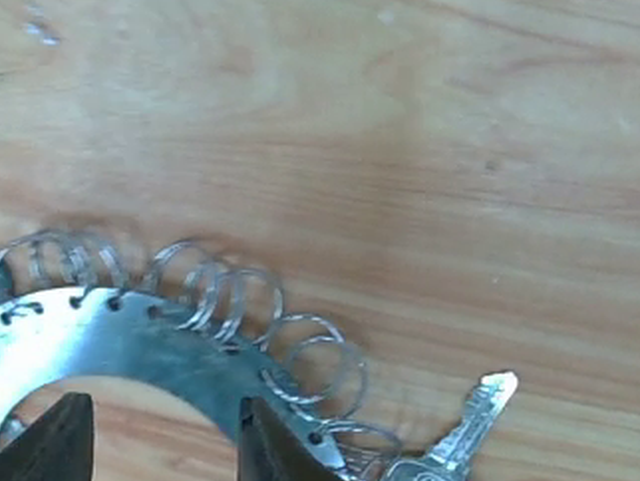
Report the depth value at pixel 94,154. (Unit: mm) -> Around 199 mm.
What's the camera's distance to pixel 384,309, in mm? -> Roughly 204 mm.
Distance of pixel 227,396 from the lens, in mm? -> That's 207 mm.
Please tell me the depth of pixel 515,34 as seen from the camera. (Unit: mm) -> About 182 mm from the camera.
